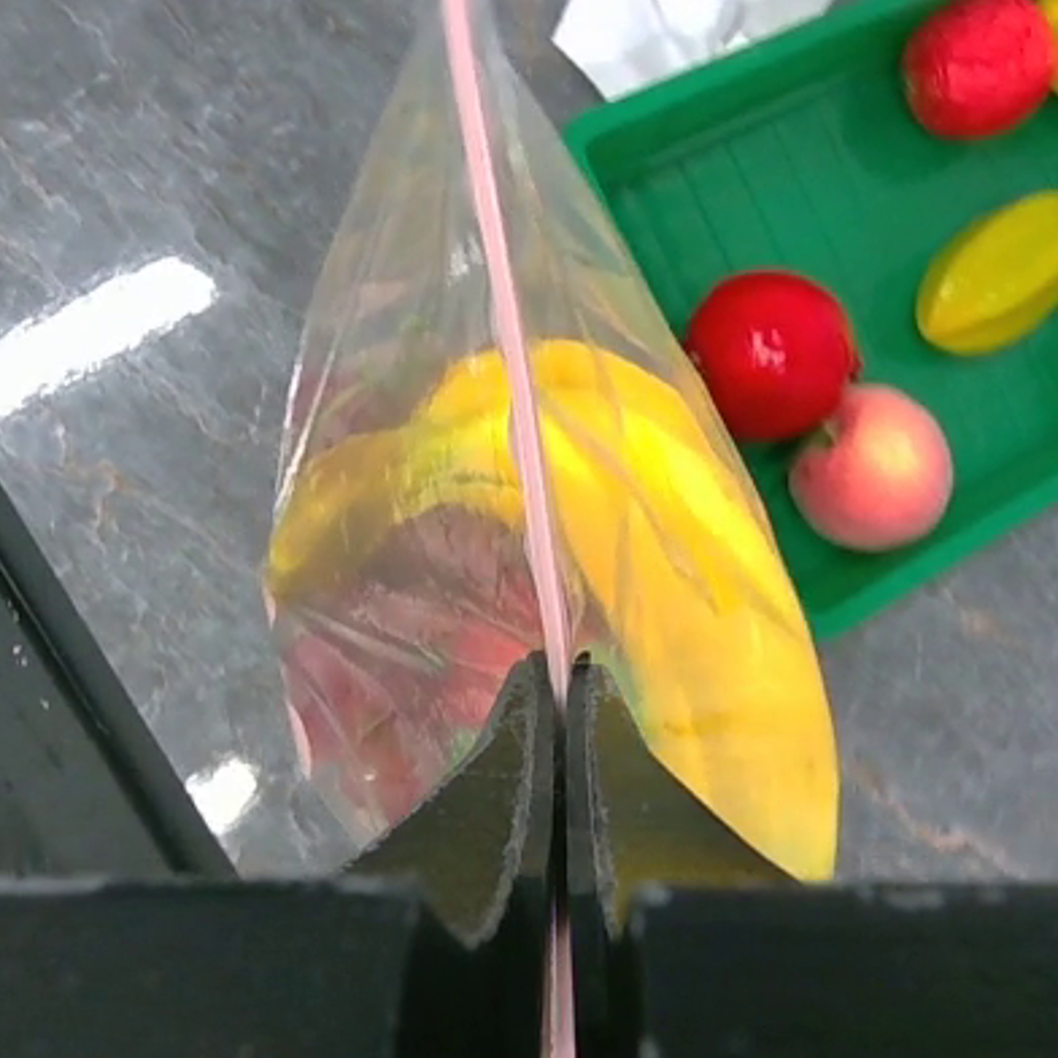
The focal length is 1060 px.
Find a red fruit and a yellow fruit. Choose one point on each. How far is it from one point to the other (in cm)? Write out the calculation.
Red fruit: pixel (981, 60), depth ≈ 48.7 cm
Yellow fruit: pixel (994, 284), depth ≈ 49.7 cm
Difference in the image plane ≈ 10.3 cm
Depth difference = 49.7 − 48.7 = 1.0 cm
Total distance = √(difference in the image plane² + depth difference²) = √(10.3² + 1.0²) = 10.3 cm
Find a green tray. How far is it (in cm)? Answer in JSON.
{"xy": [784, 155], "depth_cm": 52.3}
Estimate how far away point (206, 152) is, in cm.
46.1
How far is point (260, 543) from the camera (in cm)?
46.3
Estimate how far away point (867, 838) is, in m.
0.53
